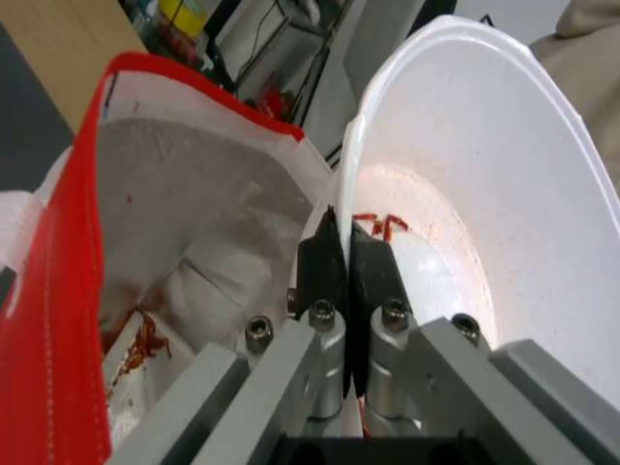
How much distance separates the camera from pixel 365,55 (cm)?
141.8 centimeters
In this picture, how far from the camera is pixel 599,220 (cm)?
19.5 centimeters
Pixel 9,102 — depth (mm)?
356 millimeters
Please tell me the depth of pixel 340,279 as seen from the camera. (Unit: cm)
10.4 centimeters
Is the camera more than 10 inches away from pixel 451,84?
no
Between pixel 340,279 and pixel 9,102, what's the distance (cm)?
45.3 centimeters
